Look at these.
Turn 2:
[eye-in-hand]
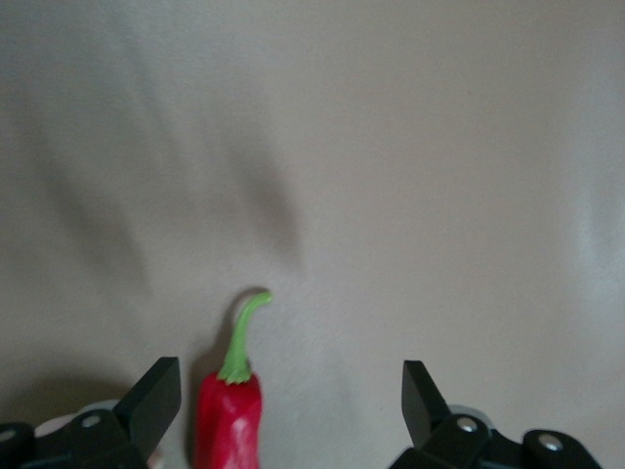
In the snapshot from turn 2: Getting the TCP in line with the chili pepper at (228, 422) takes 3 centimetres left and 3 centimetres down.
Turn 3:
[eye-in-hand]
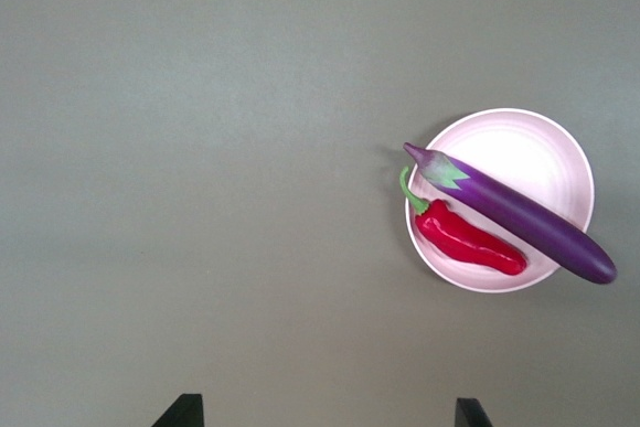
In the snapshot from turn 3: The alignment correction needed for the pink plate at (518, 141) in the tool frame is 18 centimetres right and 16 centimetres up.
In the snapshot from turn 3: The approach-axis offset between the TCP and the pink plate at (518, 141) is 31 centimetres.
